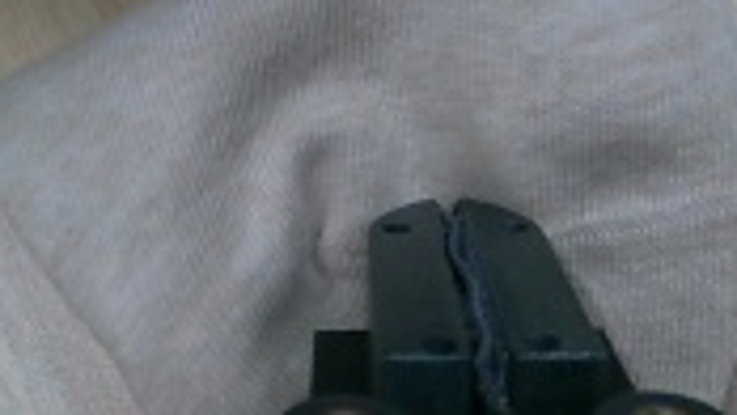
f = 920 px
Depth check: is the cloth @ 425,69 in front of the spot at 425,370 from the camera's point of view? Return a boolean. False
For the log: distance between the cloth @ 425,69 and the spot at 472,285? 2.2 centimetres.
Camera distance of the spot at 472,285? 7.9 centimetres.
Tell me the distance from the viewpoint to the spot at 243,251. 8.9 centimetres.
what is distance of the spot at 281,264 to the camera 9.0 centimetres.
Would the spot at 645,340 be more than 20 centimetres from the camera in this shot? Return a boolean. False
